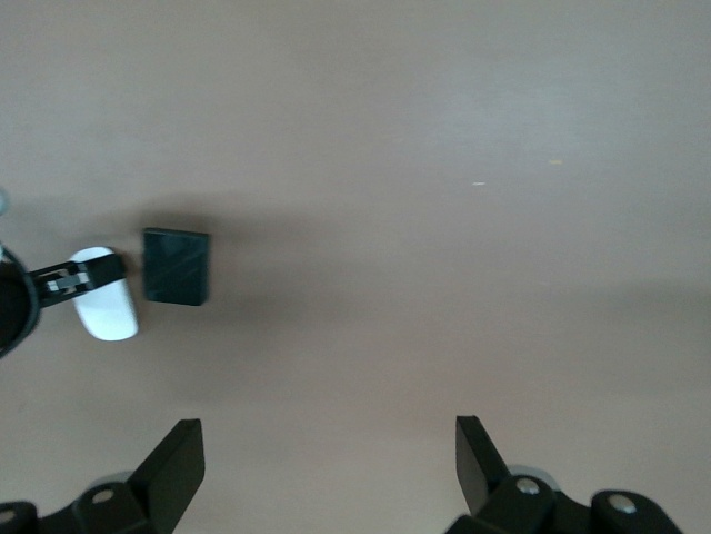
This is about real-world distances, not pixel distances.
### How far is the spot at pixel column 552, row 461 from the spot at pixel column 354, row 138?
Roughly 46.1 cm.

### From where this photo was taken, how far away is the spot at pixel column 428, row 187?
Roughly 46.6 cm.

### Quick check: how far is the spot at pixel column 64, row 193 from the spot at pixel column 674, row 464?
Roughly 79.8 cm.

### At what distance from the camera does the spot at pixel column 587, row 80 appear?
Roughly 43.6 cm.

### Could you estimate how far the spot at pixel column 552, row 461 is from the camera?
Roughly 53.6 cm.

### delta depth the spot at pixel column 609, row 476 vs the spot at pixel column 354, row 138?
Roughly 8.1 cm.

